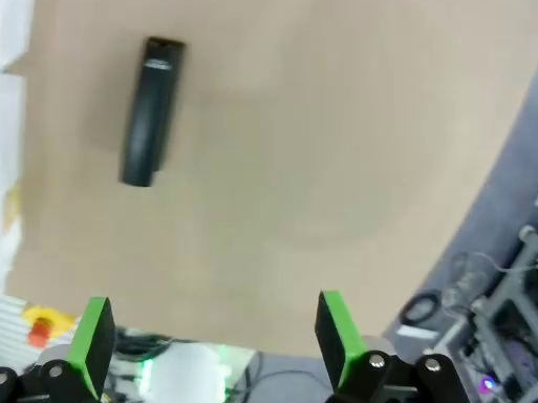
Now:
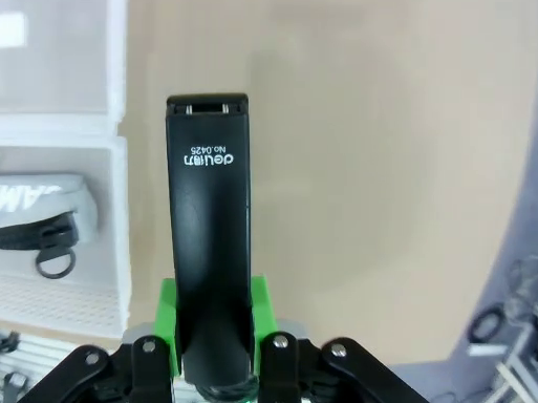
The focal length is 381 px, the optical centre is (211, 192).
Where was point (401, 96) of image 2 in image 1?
[352, 74]
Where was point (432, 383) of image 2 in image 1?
hidden
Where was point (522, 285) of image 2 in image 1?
[464, 279]
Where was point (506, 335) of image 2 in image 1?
[438, 323]
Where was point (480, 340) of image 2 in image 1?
[411, 322]
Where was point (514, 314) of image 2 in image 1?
[450, 304]
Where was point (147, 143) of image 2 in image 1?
[43, 85]
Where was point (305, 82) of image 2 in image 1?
[234, 38]
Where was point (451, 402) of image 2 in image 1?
hidden
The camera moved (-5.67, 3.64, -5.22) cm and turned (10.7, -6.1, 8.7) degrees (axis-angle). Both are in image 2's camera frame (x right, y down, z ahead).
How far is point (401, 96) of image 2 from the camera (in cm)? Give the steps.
In image 1: (352, 74)
Lens distortion: too large to triangulate
Depth by eye ≈ 35.4 cm
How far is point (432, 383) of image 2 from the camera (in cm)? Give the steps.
In image 1: hidden, so can't triangulate
Depth by eye ≈ 165.3 cm
